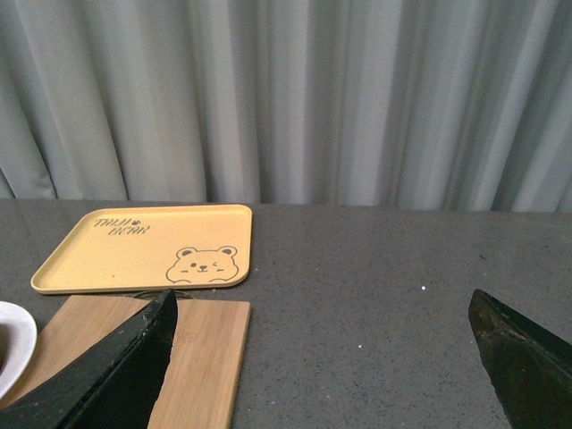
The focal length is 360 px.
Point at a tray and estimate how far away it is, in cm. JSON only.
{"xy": [189, 246], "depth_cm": 58.1}
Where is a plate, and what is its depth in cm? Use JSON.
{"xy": [19, 325], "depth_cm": 40.6}
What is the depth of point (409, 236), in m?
0.610
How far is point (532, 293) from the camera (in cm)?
48.4
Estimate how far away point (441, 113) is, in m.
0.618
